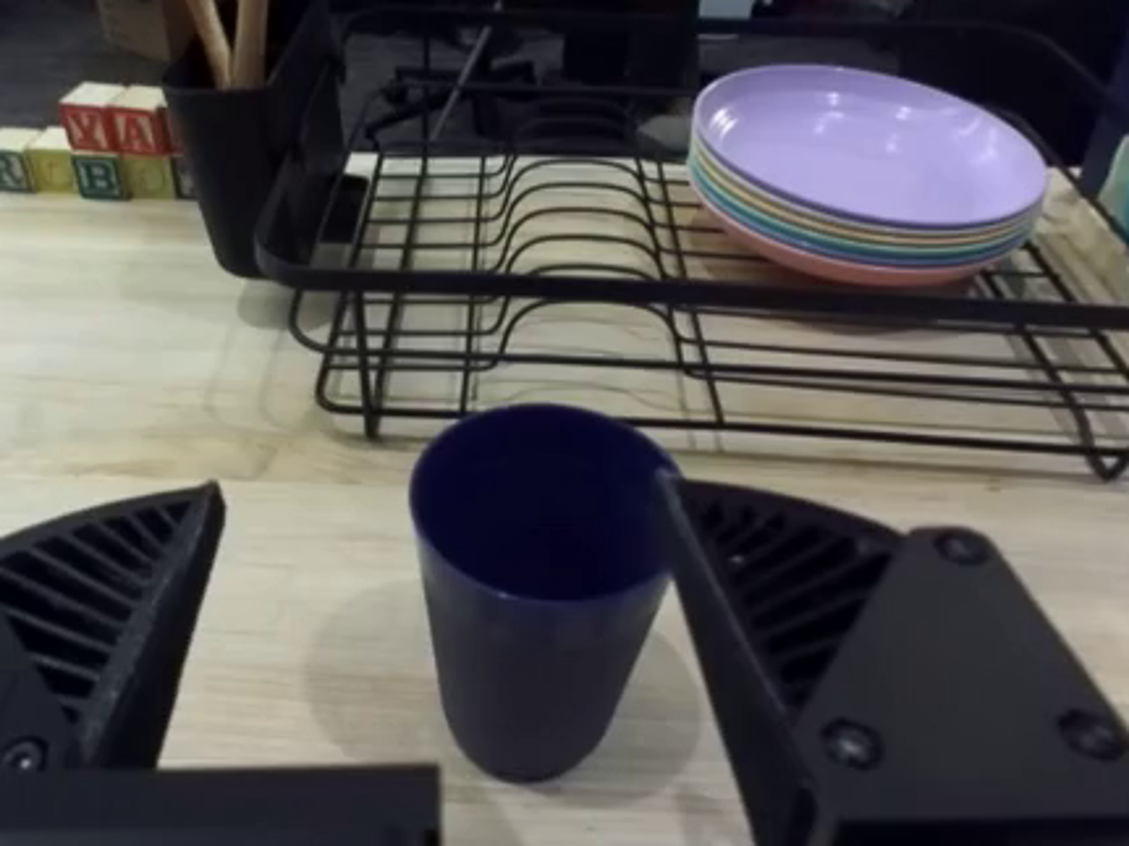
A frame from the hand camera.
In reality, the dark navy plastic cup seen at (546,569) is 0.059 meters wide.
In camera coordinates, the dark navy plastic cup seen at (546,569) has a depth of 0.323 meters.
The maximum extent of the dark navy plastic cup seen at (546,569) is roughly 0.117 meters.
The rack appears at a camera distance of 0.546 meters.
